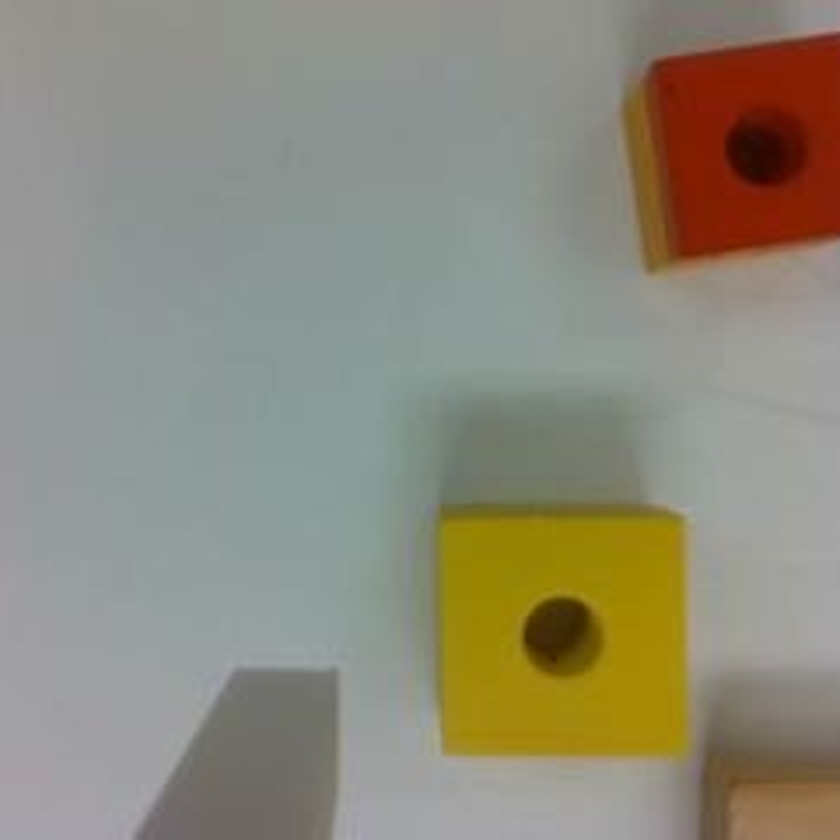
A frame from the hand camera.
A cursor meant for the yellow block near (x=561, y=600) was placed on the orange-topped cube near (x=747, y=134) by mistake. Which direction, as seen in this photo, corrects it: left or right?
Answer:
left
If the yellow block near (x=561, y=600) were slid straight toward the orange-topped cube near (x=747, y=134), would it move right or left across the image?
Answer:
right
